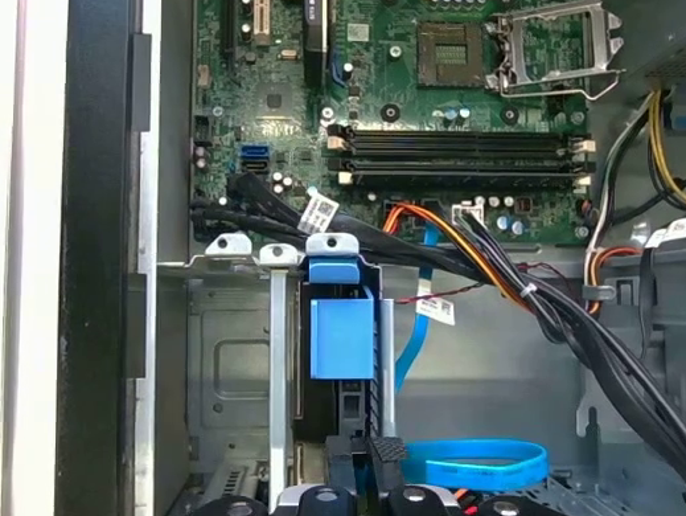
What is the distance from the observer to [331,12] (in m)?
0.26

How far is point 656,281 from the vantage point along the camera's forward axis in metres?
0.27

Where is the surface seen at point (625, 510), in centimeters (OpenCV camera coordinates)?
(15.8, 14.1, 29.4)

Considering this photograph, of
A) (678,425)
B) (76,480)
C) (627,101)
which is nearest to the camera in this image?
(76,480)

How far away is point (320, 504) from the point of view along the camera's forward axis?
0.368ft

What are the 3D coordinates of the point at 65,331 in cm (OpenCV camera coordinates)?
(-8.2, 2.2, 15.2)

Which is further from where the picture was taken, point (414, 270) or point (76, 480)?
point (414, 270)

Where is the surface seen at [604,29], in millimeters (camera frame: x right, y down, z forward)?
(156, -137, 316)

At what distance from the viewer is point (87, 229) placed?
0.505 ft

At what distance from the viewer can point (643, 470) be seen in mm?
288

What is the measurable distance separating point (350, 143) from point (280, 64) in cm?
6.9

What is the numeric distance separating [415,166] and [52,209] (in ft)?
0.75

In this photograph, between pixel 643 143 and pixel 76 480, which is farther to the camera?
pixel 643 143

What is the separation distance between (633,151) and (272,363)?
29.0cm

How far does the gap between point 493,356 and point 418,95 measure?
173 mm

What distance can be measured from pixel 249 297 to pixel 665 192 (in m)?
0.26

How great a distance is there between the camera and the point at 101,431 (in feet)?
0.49

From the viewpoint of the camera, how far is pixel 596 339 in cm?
24.3

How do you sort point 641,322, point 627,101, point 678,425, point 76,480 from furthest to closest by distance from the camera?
point 627,101, point 641,322, point 678,425, point 76,480

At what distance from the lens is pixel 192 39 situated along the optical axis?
32.0 centimetres

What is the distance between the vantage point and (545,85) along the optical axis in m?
0.33

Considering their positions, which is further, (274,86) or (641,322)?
(274,86)

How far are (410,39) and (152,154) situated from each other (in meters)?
0.22
